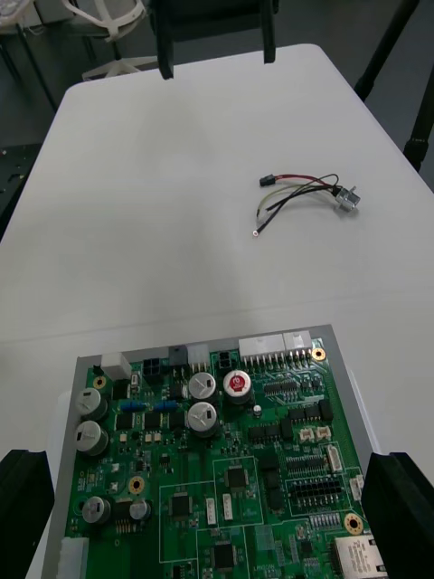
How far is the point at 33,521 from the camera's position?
89mm

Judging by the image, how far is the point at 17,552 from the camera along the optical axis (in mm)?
81

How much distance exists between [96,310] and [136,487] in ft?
1.002

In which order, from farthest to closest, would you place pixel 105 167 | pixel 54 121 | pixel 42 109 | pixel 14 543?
1. pixel 42 109
2. pixel 54 121
3. pixel 105 167
4. pixel 14 543

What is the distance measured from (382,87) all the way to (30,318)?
2.856 metres

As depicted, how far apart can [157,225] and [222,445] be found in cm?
42.3

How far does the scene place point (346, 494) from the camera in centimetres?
19.5

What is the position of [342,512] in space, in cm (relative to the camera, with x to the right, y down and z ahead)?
(7.1, 12.1, 19.1)

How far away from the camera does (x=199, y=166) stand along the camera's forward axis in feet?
2.218

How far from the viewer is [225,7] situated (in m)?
0.331

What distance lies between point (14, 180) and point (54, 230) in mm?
1501

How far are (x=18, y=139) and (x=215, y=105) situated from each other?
2274 mm

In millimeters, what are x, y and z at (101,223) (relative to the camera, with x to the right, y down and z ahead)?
(-188, -115, 605)

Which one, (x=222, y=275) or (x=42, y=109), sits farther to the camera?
(x=42, y=109)

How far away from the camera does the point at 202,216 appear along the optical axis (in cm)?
58.0

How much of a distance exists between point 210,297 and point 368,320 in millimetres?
196

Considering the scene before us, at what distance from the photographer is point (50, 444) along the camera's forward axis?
373 millimetres

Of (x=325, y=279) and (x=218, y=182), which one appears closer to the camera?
(x=325, y=279)

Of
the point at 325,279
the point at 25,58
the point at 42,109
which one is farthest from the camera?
the point at 25,58

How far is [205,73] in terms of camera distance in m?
0.965

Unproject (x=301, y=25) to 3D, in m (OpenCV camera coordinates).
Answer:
(0.828, -2.448, 3.248)

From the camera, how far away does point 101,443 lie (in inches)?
8.75

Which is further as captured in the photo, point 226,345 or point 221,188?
point 221,188
